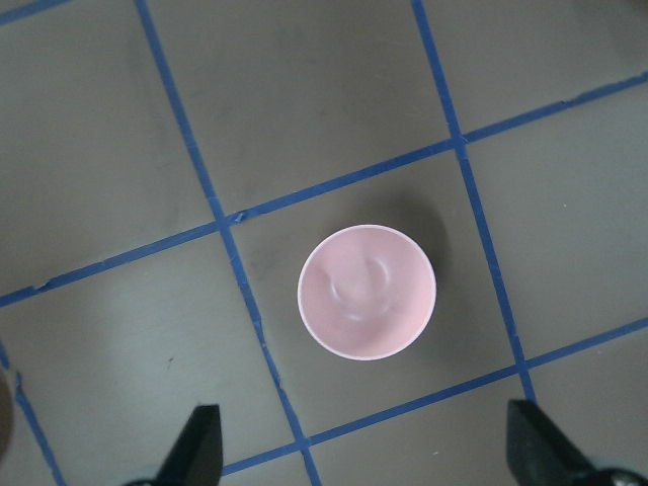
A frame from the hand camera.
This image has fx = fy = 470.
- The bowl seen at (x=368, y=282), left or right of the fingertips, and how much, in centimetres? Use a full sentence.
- Relative to the jaws, the side-to-side position of the bowl seen at (x=368, y=282) is 2.5 centimetres right.
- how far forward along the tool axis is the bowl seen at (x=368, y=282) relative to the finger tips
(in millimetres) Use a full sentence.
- Counting only the direction the gripper points, the bowl seen at (x=368, y=282) is ahead of the jaw tips by 284 millimetres.
